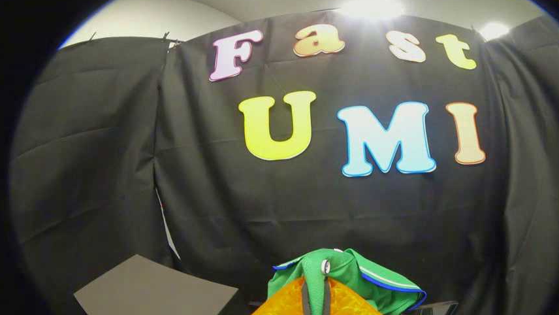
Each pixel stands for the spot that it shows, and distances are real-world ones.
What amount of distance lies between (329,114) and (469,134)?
59.0 cm

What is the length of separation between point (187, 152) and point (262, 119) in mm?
385

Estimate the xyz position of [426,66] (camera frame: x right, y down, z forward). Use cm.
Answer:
(57.7, -48.5, 67.5)

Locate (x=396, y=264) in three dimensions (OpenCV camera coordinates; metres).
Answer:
(0.473, 0.498, 0.678)

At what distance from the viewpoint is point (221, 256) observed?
91.1 cm

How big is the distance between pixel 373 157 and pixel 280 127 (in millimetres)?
391

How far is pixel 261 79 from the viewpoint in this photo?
2.952 feet

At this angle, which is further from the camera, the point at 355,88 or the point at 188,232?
the point at 188,232

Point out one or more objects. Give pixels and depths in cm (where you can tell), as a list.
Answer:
- grey flat panel (153,309)
- green garment (356,278): 11.8 cm

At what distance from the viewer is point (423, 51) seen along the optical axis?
2.235 ft

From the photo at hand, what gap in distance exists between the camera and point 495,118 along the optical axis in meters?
0.560

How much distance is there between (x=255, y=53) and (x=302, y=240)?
993 mm

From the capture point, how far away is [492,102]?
0.568 meters

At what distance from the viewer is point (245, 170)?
35.28 inches

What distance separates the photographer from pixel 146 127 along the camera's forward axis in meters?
0.916

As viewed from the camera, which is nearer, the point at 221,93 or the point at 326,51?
the point at 326,51

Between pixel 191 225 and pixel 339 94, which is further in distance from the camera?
pixel 191 225

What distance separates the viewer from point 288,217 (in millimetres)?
837
